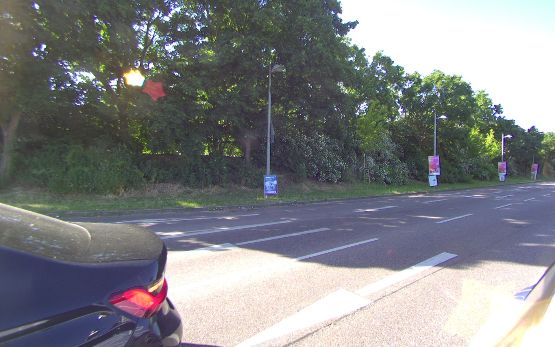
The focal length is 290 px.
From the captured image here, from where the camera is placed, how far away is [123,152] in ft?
44.5

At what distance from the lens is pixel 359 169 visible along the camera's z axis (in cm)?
2568

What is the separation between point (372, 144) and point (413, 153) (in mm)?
7764

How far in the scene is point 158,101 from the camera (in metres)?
11.9

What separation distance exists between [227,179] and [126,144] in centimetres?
560

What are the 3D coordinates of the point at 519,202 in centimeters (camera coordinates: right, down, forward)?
(1231, 154, 1438)

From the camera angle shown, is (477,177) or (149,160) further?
(477,177)

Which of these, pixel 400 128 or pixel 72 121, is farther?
pixel 400 128

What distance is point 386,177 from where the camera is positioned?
23.6 metres

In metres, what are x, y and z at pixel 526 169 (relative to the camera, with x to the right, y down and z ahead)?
(54.41, -0.17, 61.78)

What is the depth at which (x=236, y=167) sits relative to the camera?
665 inches

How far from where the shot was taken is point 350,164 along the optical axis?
81.8 ft

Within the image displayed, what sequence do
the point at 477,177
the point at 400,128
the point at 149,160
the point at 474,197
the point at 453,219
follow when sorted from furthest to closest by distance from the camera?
the point at 477,177 > the point at 400,128 > the point at 474,197 > the point at 149,160 > the point at 453,219

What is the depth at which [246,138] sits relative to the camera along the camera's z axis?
16599mm

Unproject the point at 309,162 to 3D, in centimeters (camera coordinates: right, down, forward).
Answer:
(253, -55, 2053)

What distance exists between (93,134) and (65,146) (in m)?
1.40

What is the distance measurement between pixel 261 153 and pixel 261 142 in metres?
0.93

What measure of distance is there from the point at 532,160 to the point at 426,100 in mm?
52572

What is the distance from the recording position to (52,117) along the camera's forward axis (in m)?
14.5

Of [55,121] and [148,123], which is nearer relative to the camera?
[148,123]

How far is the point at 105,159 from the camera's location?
42.2 ft

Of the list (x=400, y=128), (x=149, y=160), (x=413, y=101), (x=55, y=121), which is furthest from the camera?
(x=400, y=128)

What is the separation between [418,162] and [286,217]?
2452cm
